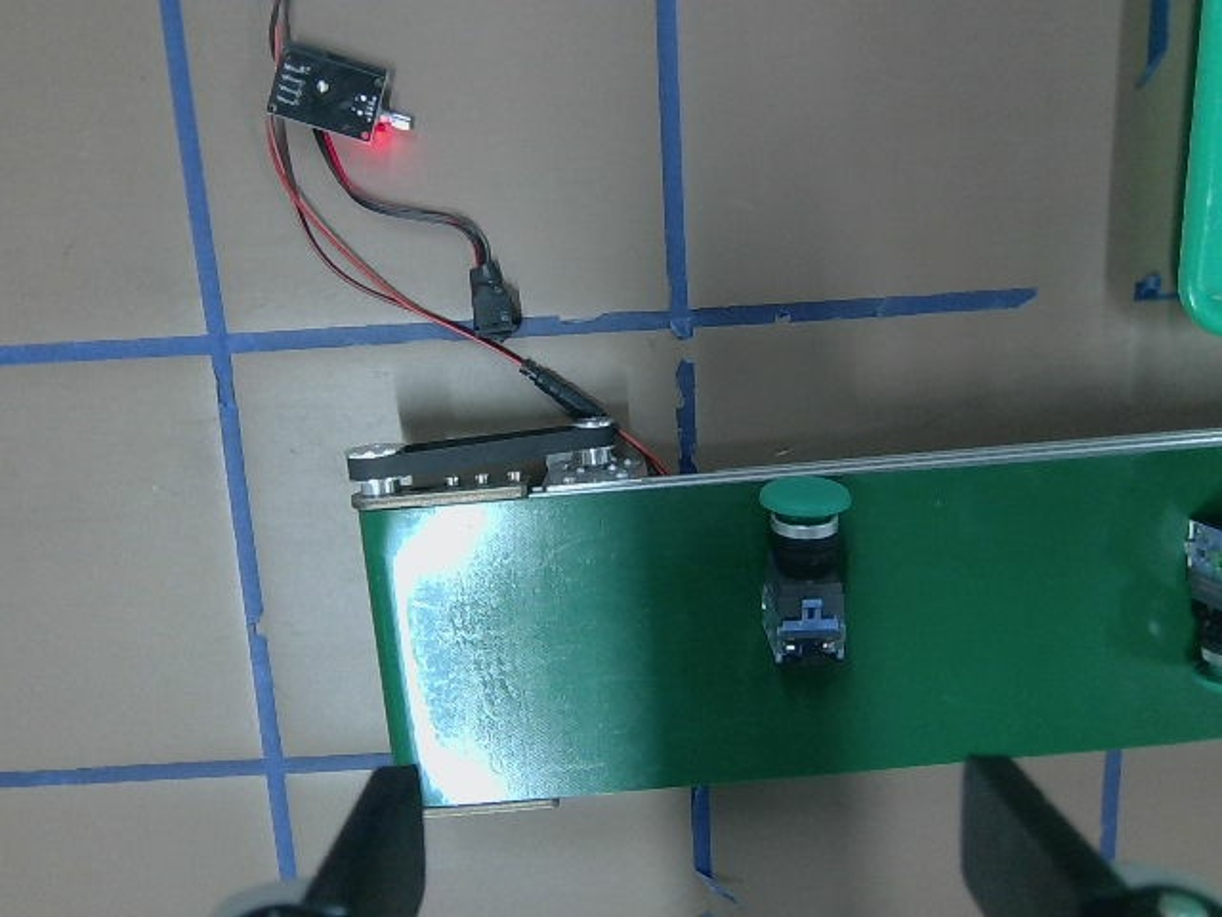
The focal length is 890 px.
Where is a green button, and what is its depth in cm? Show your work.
Location: (795, 497)
Endpoints: (760, 497), (850, 497)
Size in the image = 850 - 760 = 90 px
Real size ~ 4.0 cm
Depth = focal length * real size / size in the image = 890 * 4.0 / 90 = 39.6 cm
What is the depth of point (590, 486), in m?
0.404
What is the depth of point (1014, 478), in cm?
40.6
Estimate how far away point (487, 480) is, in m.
0.410
